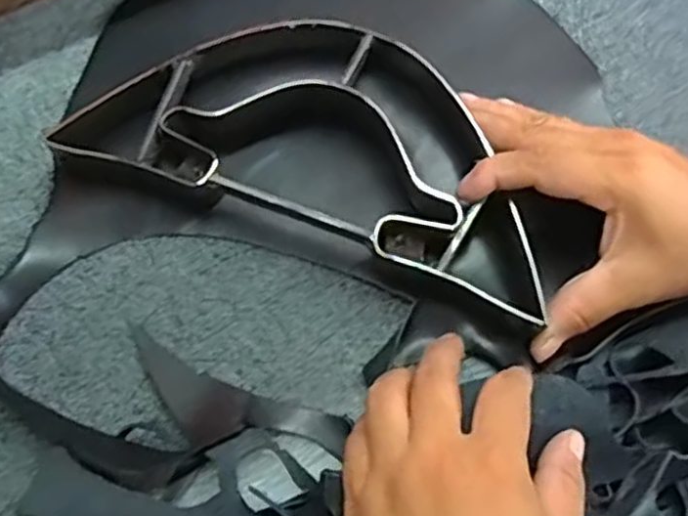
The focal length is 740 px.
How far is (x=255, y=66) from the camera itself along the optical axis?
0.417 m

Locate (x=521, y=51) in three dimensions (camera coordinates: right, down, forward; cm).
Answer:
(10.9, -12.7, 45.3)

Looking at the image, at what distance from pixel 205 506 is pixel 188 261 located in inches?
5.02

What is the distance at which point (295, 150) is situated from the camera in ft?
1.381

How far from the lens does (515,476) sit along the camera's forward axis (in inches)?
11.46

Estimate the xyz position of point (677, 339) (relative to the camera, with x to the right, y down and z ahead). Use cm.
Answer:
(16.4, 4.0, 36.9)

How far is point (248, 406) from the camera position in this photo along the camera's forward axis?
36.4 cm

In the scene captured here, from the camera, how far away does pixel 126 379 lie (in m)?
0.372

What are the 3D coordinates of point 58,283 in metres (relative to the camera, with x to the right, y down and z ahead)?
(-0.151, 0.014, 0.386)

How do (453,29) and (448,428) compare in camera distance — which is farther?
(453,29)

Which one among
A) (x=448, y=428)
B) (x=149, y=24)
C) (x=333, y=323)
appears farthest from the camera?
(x=149, y=24)

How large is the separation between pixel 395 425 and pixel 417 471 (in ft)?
0.074

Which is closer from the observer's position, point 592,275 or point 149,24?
point 592,275

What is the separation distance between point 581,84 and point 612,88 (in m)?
0.017

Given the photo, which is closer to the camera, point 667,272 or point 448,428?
point 448,428

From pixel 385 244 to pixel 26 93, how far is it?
230mm

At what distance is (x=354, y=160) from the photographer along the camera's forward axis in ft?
1.375

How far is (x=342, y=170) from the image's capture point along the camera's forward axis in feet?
1.370

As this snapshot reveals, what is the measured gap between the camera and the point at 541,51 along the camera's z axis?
450 millimetres

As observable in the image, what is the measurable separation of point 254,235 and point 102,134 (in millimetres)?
99

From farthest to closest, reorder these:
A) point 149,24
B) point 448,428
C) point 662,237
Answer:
point 149,24
point 662,237
point 448,428

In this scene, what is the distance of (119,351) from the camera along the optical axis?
14.79 inches

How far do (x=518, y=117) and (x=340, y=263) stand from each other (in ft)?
0.398
